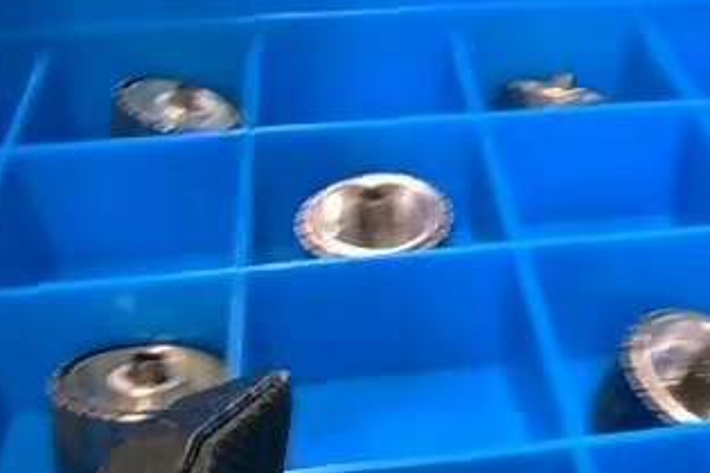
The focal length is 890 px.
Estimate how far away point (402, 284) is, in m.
0.175
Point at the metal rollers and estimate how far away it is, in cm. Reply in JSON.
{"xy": [370, 217], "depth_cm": 19.7}
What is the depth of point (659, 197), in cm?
22.3
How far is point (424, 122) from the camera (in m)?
0.205
